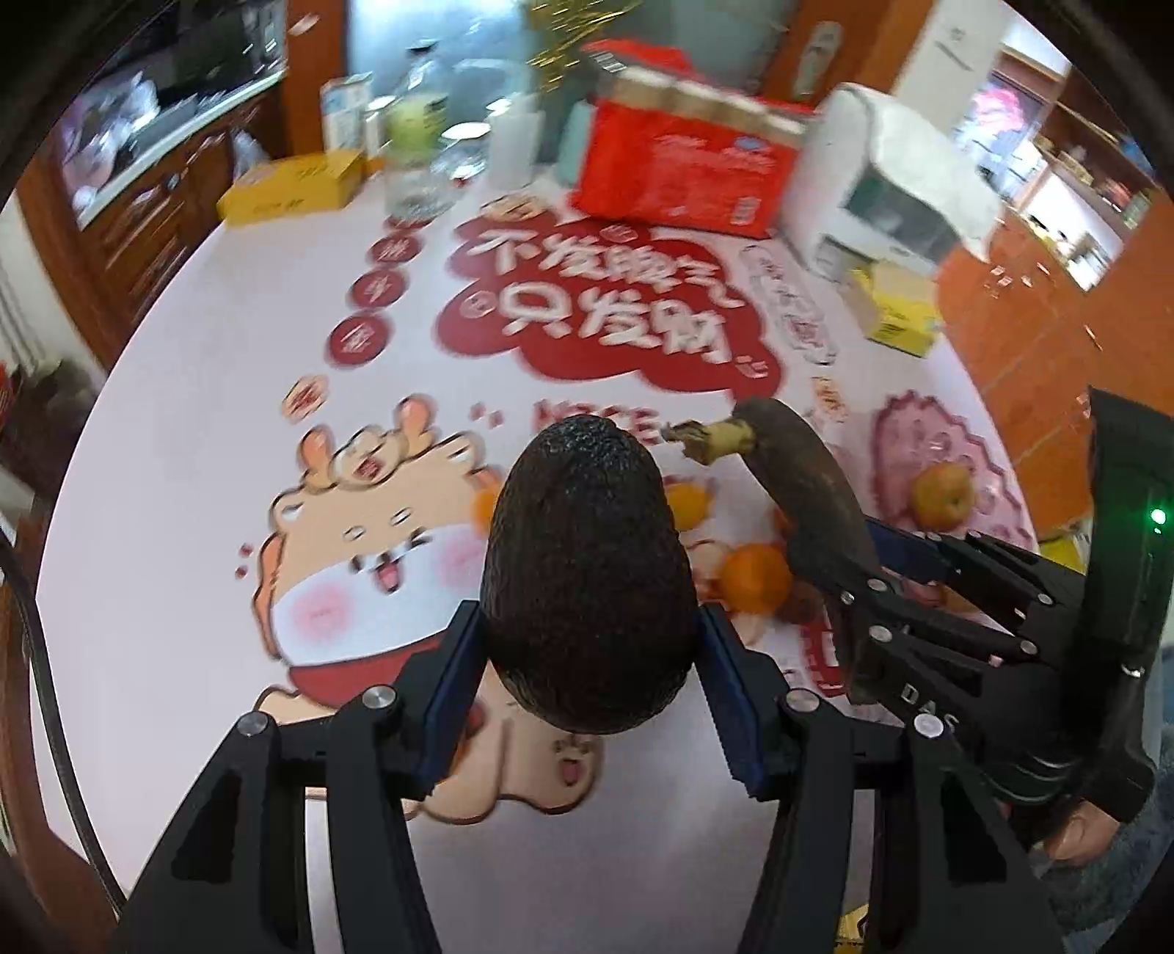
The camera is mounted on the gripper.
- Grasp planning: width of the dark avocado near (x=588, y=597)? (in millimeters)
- 48 millimeters
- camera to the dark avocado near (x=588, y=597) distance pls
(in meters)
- 0.089 meters
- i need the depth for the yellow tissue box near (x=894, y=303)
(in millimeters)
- 437 millimeters
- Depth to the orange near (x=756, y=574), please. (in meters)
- 0.252 meters
